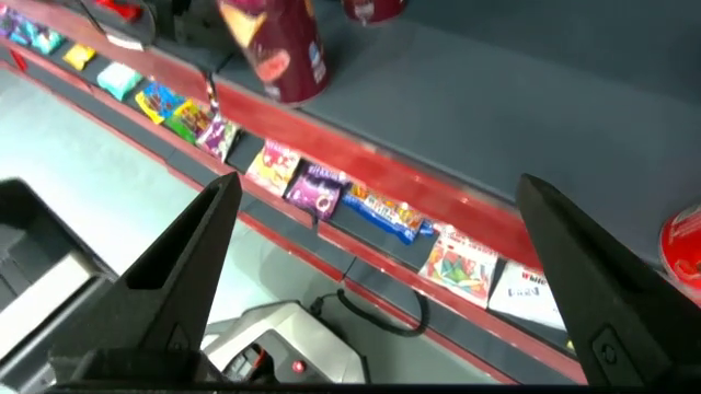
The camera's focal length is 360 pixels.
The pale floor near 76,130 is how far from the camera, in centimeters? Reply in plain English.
In camera coordinates, the pale floor near 76,130 has a depth of 165.4 cm.
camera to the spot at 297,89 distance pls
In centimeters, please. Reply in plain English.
The spot at 297,89 sits 30.8 cm from the camera.
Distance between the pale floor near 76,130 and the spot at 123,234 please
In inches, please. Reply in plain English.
Straight-line distance, the pale floor near 76,130 to the spot at 123,234: 25.1 in.
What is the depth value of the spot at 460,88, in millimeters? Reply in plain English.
The range from the camera to the spot at 460,88 is 309 mm.
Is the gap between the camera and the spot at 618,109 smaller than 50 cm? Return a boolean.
True
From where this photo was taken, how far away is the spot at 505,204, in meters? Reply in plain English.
The distance from the camera to the spot at 505,204 is 0.257 m.
